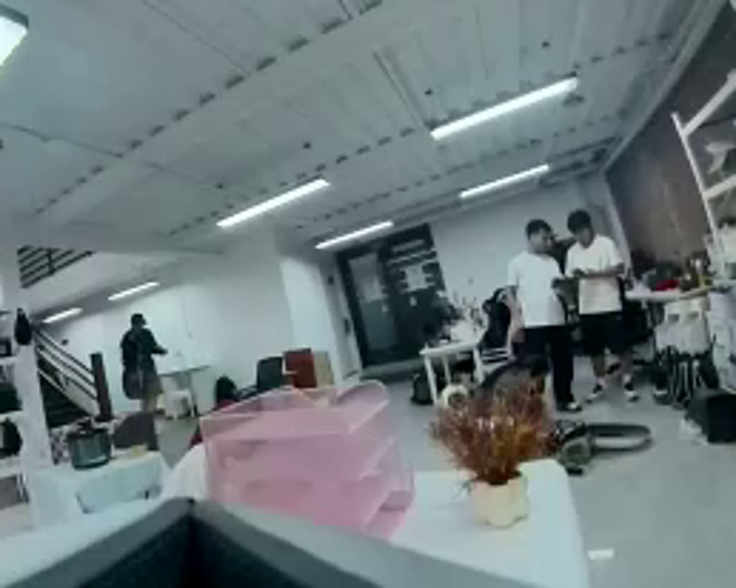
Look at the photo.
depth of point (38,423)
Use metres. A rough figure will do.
2.68 m
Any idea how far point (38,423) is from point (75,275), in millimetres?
2914 mm
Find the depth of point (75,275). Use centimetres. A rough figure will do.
488 cm
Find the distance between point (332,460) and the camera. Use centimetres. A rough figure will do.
69 cm
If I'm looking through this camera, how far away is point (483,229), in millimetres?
5893 mm
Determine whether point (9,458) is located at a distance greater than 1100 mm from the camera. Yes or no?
yes
